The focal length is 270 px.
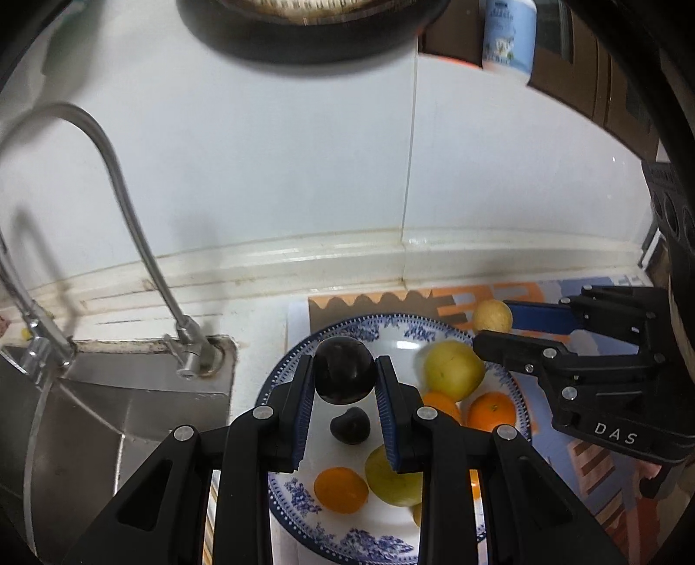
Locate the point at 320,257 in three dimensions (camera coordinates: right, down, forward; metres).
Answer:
(-0.024, -0.039, 0.272)

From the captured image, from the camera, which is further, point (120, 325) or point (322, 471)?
point (120, 325)

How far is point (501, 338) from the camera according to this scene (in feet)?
0.384

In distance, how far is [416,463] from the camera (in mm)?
61

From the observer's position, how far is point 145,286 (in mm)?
260

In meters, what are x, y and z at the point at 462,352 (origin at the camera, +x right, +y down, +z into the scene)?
(0.085, 0.041, 0.176)

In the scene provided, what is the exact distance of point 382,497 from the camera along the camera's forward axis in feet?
0.404

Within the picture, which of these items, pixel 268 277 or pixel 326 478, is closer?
pixel 326 478

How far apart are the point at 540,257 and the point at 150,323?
1.730 ft

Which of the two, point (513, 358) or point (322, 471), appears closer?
point (513, 358)

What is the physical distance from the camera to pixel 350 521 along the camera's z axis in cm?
12.5

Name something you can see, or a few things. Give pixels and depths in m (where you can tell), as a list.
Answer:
- steel sink (108,412)
- blue-and-white plate (382,543)
- dark round plum (345,370): 0.103 m
- curved tap (130,217): 0.126 m
- bottle (508,34)
- dark pan (313,26)

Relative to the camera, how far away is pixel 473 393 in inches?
7.57

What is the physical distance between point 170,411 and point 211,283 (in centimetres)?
14.6

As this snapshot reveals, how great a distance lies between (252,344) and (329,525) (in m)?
0.175

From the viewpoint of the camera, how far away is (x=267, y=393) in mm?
189

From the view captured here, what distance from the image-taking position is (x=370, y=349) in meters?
0.229

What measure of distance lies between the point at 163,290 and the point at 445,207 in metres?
0.280
